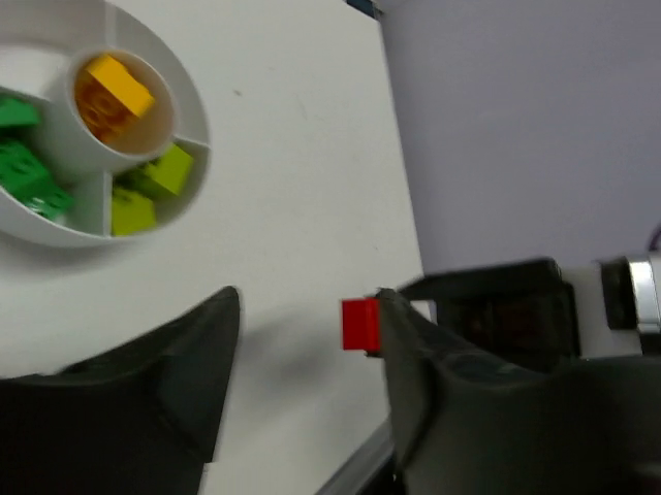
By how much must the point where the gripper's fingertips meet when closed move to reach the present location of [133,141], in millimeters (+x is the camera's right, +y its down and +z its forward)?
(-114, -86, 105)

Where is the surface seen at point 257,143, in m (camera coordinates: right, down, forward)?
(-0.075, -0.124, 0.465)

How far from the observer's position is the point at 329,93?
590 mm

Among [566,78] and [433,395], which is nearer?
[433,395]

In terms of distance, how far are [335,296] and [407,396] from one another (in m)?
0.46

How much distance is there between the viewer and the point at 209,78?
0.42 meters

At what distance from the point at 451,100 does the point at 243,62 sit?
44.1cm

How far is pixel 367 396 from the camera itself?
0.59 m

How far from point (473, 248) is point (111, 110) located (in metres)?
0.68

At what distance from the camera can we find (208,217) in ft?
1.32

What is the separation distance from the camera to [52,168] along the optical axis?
241 millimetres

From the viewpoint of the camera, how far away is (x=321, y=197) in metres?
0.55

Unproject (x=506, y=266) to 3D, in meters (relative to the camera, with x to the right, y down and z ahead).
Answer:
(0.121, 0.010, 0.265)

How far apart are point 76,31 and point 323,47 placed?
0.39m

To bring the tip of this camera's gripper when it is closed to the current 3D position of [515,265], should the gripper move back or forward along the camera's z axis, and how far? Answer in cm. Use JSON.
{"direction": "forward", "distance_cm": 11.3}

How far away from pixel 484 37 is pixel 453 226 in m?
0.34

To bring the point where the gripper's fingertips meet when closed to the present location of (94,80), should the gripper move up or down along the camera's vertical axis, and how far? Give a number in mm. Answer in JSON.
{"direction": "up", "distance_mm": 110}

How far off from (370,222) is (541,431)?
60.6 centimetres

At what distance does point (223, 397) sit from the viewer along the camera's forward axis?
0.13 m

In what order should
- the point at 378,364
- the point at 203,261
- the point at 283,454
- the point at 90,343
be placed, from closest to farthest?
the point at 90,343 < the point at 203,261 < the point at 283,454 < the point at 378,364

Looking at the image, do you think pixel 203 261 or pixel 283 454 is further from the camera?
pixel 283 454

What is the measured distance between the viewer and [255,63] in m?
0.47

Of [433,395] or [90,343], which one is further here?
[90,343]

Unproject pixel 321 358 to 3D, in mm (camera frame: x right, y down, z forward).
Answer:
(-1, 138, 521)

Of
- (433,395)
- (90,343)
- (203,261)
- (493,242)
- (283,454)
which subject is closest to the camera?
(433,395)

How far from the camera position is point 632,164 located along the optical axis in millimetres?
609

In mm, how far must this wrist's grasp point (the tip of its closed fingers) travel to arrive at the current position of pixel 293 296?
344
